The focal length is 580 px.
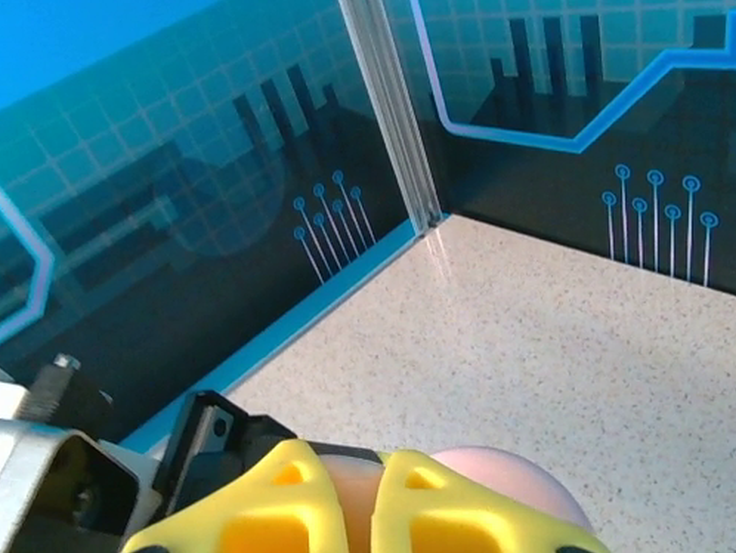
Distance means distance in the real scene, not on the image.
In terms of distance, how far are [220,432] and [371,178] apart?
0.73m

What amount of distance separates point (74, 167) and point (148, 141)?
0.286 ft

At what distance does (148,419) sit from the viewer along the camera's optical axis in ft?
2.51

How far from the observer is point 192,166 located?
2.313 feet

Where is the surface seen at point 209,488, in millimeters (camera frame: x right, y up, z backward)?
(-45, -61, -164)

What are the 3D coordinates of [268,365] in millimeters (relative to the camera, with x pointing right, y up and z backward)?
(-132, -118, -764)

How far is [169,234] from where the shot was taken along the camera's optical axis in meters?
0.71

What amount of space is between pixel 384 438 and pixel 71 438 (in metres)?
0.52

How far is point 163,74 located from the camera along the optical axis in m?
0.65

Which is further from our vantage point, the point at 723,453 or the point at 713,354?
the point at 713,354

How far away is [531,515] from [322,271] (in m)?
0.82

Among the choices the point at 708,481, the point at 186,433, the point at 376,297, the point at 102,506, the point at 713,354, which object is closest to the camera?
the point at 102,506

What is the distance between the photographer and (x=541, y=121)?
68.8 centimetres

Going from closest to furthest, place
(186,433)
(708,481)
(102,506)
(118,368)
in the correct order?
(102,506) < (186,433) < (708,481) < (118,368)

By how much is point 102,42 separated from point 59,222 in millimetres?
201

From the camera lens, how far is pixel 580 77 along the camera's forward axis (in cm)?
61.5

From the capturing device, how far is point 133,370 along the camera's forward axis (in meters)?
0.73

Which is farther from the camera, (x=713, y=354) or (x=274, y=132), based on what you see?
(x=274, y=132)

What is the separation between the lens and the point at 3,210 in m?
0.59

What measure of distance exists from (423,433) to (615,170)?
0.36 m

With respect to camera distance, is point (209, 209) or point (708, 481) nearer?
point (708, 481)

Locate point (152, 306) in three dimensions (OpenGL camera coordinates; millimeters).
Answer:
(-273, -38, -726)

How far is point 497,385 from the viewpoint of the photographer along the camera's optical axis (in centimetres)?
62.5
